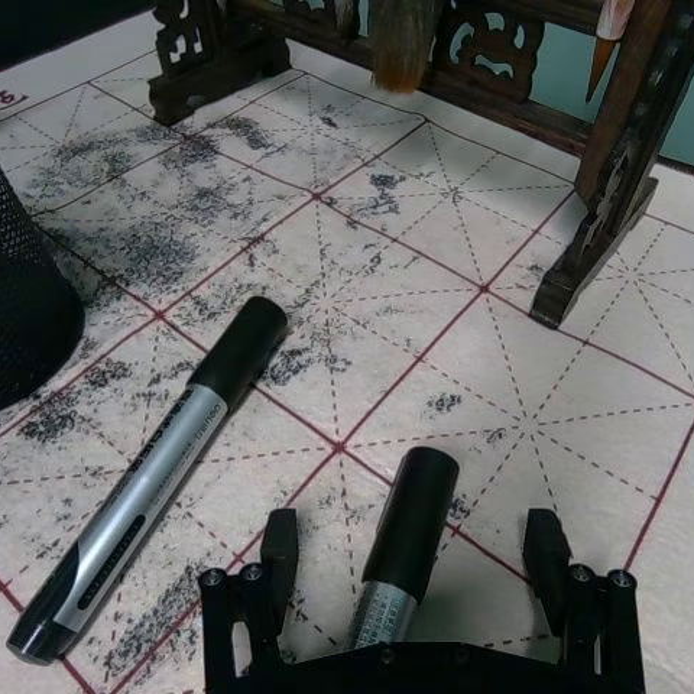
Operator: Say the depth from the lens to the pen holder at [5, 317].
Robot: ~194 millimetres
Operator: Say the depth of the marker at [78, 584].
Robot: ~159 millimetres
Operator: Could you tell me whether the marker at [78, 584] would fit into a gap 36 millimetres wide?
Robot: Yes
